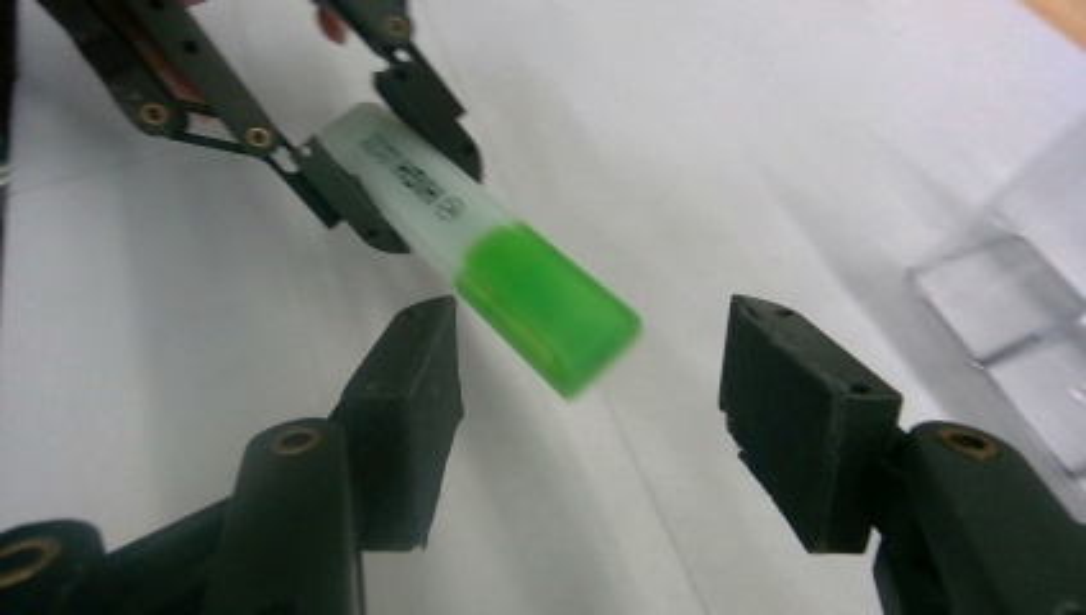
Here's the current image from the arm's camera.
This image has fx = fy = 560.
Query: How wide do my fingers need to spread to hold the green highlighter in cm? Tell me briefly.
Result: The green highlighter is approximately 2.2cm in width.
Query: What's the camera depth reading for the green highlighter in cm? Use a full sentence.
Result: The image puts the green highlighter at a depth of 12.3cm.
